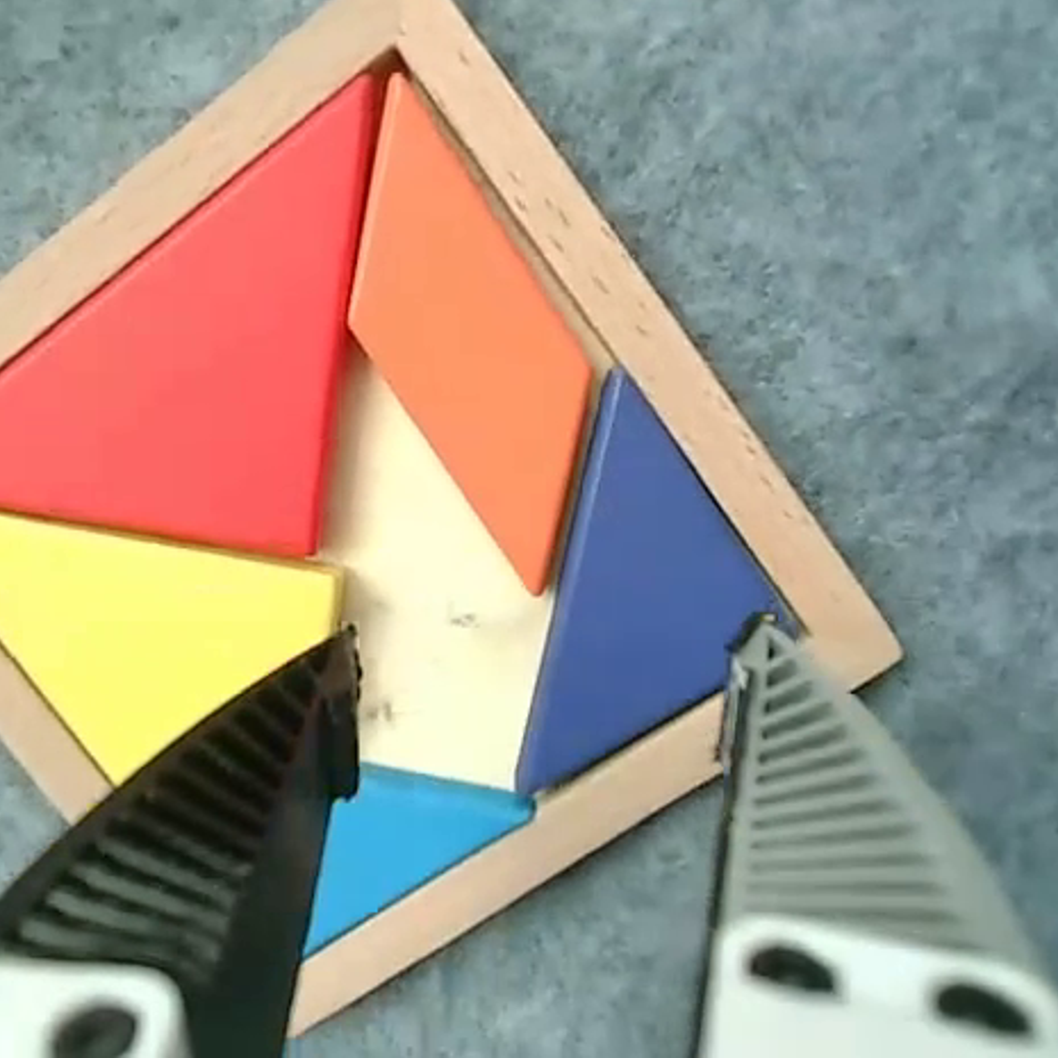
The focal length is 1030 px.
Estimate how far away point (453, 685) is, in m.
0.160
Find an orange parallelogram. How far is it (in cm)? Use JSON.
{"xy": [472, 342], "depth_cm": 14.3}
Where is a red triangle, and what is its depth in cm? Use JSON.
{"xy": [162, 376], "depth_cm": 14.7}
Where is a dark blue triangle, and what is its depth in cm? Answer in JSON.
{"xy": [656, 572], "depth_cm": 14.7}
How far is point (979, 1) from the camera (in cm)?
13.5
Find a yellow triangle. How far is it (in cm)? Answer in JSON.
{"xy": [119, 629], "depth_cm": 15.5}
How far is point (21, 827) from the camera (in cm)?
17.2
